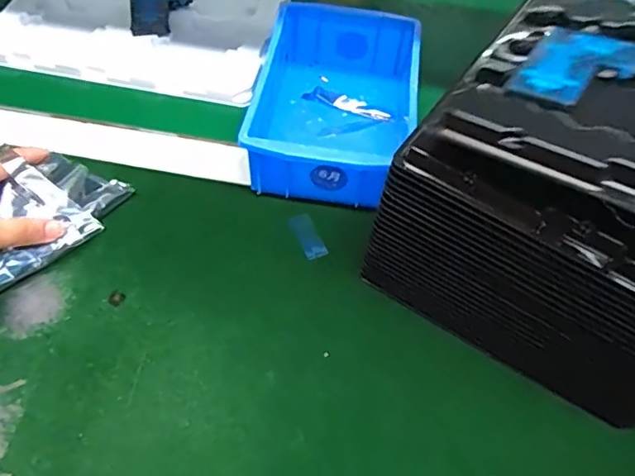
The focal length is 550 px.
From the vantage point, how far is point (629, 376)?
33.1 cm

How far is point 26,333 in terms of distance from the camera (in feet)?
1.24

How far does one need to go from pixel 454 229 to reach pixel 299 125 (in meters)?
0.22

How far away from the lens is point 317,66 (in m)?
0.56

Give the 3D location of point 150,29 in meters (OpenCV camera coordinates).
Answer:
(-0.170, -0.212, 0.561)

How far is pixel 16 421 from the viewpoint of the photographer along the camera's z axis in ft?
1.14

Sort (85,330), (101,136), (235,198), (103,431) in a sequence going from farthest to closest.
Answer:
1. (101,136)
2. (235,198)
3. (85,330)
4. (103,431)

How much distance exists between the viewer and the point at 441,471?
342mm

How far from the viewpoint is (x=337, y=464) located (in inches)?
13.37

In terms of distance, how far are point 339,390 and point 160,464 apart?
119 mm

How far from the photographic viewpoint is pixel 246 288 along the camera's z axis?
0.41 m

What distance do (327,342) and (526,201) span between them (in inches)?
6.56

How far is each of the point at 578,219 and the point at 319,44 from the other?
0.34 meters

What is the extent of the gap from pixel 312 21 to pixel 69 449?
16.25 inches

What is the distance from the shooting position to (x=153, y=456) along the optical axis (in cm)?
33.5

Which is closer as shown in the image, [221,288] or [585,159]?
[585,159]

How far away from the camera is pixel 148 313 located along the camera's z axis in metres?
0.39

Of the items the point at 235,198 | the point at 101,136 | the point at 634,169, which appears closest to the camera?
the point at 634,169

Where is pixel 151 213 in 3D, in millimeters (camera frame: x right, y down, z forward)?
(-134, -20, 445)

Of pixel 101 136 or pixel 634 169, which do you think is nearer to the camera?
pixel 634 169

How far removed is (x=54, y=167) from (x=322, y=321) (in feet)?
0.81

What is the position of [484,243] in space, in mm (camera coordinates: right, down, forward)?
(100, 3, 329)

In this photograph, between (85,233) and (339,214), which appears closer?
(85,233)
